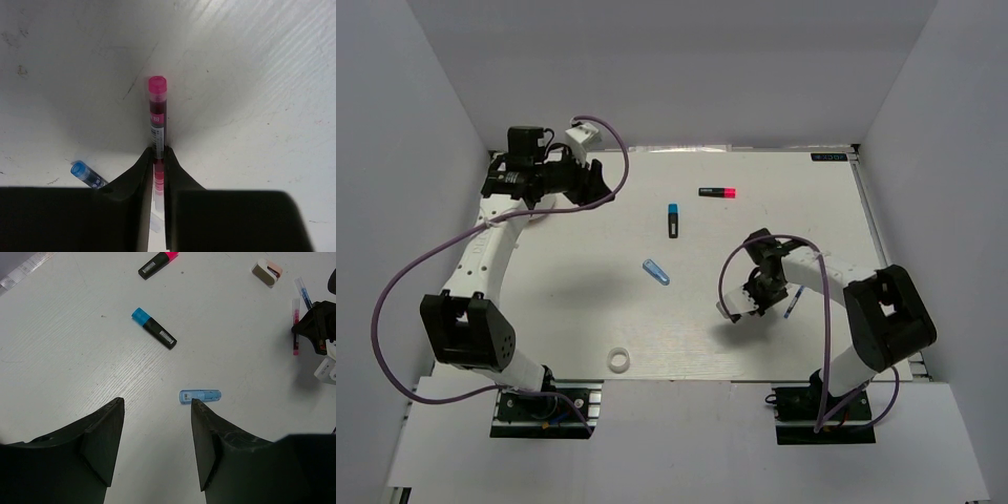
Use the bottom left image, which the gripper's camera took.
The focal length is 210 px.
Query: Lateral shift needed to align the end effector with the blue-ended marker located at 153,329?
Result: Roughly 17 millimetres to the left for the blue-ended marker located at 153,329.
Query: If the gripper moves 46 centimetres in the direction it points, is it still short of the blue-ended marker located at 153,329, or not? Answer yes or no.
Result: no
